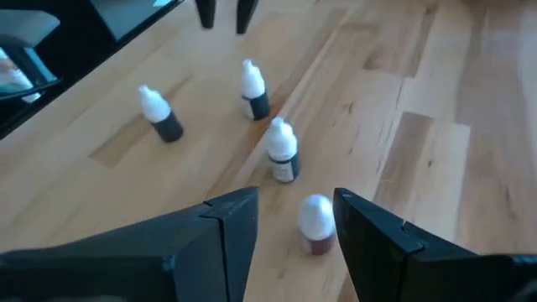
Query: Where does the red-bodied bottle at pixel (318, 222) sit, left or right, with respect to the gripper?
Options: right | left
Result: right
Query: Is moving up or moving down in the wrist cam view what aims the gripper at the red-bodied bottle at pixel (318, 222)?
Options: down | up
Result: down
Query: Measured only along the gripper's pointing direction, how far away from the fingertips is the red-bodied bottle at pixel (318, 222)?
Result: 13 millimetres
